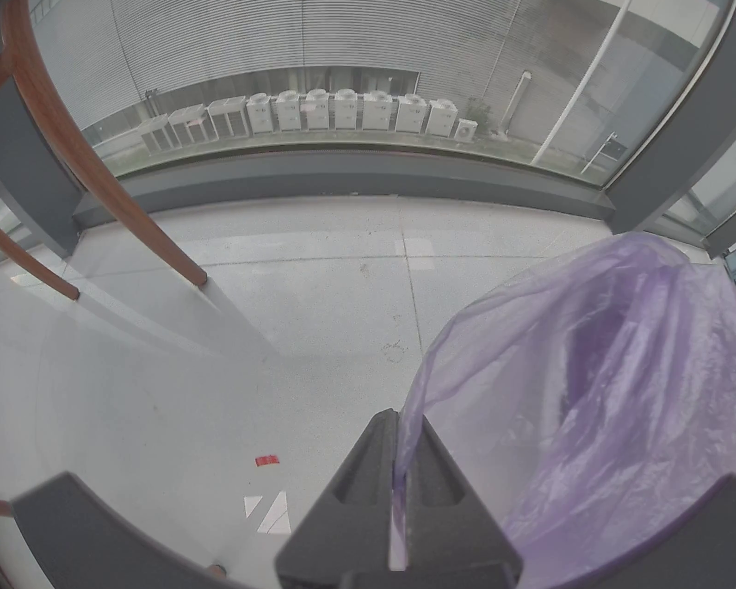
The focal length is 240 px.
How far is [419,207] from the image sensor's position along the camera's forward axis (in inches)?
16.96

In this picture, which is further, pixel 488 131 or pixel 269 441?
pixel 488 131

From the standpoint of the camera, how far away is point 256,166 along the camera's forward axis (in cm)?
37.8

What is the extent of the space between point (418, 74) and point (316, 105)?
17.1 centimetres

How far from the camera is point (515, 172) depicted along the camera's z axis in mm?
431

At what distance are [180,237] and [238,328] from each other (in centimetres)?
23.0

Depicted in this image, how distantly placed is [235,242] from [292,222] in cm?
10.2

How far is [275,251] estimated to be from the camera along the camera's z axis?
37.2cm

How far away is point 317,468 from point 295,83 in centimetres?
53.8

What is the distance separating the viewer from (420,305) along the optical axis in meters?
0.348

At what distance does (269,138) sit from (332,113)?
0.123 m

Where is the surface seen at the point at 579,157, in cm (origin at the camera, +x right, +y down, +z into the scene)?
(49.3, -32.7, 39.0)

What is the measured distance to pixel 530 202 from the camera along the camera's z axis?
0.447 m

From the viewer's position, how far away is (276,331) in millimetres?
320

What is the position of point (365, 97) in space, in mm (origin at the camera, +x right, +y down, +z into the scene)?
(-11, -318, 323)

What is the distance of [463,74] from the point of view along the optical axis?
27.9cm

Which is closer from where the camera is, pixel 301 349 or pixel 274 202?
pixel 301 349

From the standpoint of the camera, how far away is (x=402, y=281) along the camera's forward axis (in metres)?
0.363

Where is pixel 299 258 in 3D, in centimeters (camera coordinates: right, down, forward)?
(-10.7, -5.6, 36.9)

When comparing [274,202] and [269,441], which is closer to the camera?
[269,441]

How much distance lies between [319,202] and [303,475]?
42.1cm
